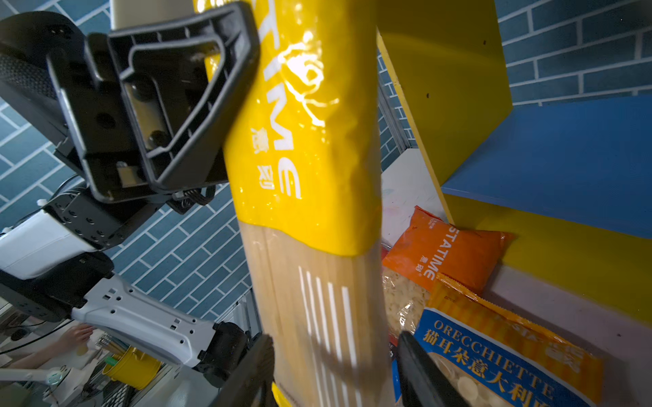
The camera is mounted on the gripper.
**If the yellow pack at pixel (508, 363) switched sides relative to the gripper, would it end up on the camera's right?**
no

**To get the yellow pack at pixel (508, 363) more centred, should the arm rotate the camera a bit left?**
no

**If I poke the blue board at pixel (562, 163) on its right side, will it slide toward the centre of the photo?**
yes

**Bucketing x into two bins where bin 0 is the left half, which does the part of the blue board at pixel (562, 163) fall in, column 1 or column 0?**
column 1

